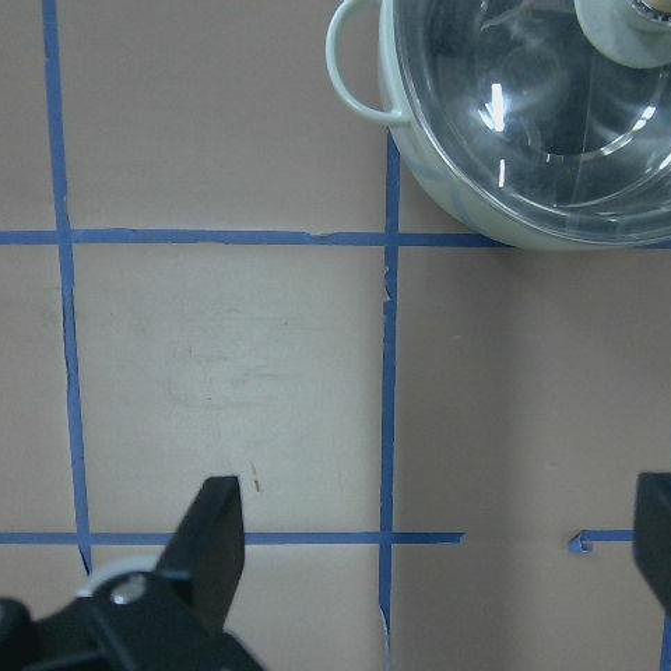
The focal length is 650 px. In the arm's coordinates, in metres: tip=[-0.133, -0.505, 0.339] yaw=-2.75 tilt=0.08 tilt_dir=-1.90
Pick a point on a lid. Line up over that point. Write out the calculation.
Lid: pixel (585, 146)
Going straight down, the gripper lands at: (391, 321)
Gap right in the image ≈ 0.127 m
Gap up in the image ≈ 0.121 m
Image right, in the arm's axes = (cos(yaw), sin(yaw)) = (cos(-2.75), sin(-2.75)) = (-0.924, -0.382)
Image up, in the arm's axes = (-sin(yaw), cos(yaw)) = (0.382, -0.924)
Move = gap right × image right + gap up × image up = 0.127 × (-0.924, -0.382) + 0.121 × (0.382, -0.924) = (-0.071, -0.160) m
Goal = tip + move = (-0.133, -0.505) + (-0.071, -0.160) = (-0.204, -0.665) m
Distance to move = √((-0.071)² + (-0.160)²) = 0.175 m
Lined up before moving (within 0.02 m)? 0.175 ≥ 0.02, so no
